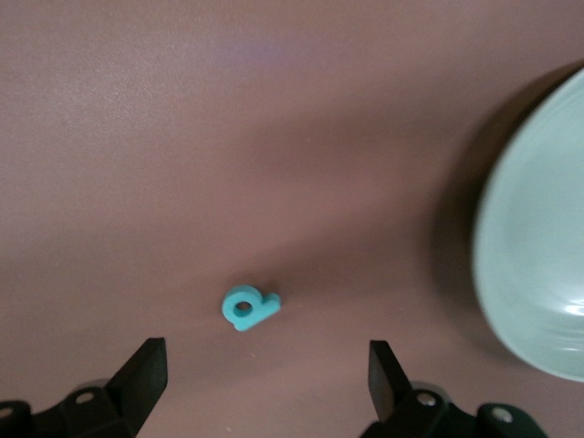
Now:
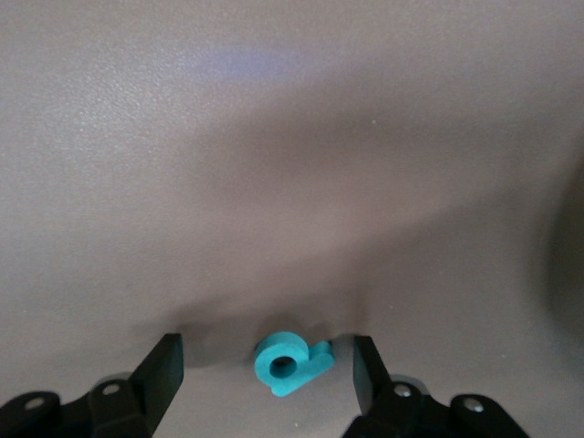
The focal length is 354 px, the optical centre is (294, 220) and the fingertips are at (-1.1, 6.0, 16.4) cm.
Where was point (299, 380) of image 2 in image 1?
[254, 319]
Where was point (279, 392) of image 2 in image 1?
[240, 328]
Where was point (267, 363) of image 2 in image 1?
[231, 306]
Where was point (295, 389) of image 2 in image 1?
[251, 325]
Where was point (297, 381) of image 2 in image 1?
[252, 320]
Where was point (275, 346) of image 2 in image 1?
[237, 294]
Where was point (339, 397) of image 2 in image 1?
[285, 334]
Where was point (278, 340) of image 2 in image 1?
[240, 290]
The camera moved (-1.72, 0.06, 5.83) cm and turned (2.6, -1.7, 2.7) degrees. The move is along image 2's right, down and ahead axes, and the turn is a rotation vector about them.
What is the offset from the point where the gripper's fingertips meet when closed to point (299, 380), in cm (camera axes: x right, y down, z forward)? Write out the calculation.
Match in image 1: (254, 319)
Lens distortion: small
With the camera's turn undone = (254, 319) rotated by (-2.6, 1.7, -2.7) degrees = (269, 338)
Shift in y = 338 - 380 = -42 px
Pixels from centre = 338 - 220 = 118 px
Depth = (focal length * move down - pixels from centre * move ahead) / shift = (354 * 0.06 - 118 * 5.83) / (-42) = (21.24 - 687.94) / (-42) = -666.7 / (-42) = 15.9 cm
Right of the camera = (x - centre x) * depth / focal length = (299 - 294) * 15.9 / 354 = 0.2 cm
Down from the camera = (y - centre y) * depth / focal length = (380 - 220) * 15.9 / 354 = 7.2 cm
Offset = (right, down, depth) - fingertips = (0.2, 7.2, 15.9) - (-1.1, 6.0, 16.4) = (1.3, 1.2, -0.5) cm
Would closing now pinch that exact spot? maybe
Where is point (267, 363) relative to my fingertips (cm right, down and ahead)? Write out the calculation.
Match in image 1: (231, 306)
Lens distortion: small
With the camera's turn undone = (231, 306) rotated by (-2.6, 1.7, -2.7) degrees = (246, 325)
Shift in y = 325 - 363 = -38 px
Pixels from centre = 325 - 220 = 105 px
Depth = (focal length * move down - pixels from centre * move ahead) / shift = (354 * 0.06 - 105 * 5.83) / (-38) = (21.24 - 612.15) / (-38) = -590.91 / (-38) = 15.6 cm
Right of the camera = (x - centre x) * depth / focal length = (267 - 294) * 15.6 / 354 = -1.2 cm
Down from the camera = (y - centre y) * depth / focal length = (363 - 220) * 15.6 / 354 = 6.3 cm
Offset = (right, down, depth) - fingertips = (-1.2, 6.3, 15.6) - (-1.1, 6.0, 16.4) = (-0.1, 0.3, -0.8) cm
Would closing now pinch that exact spot? yes
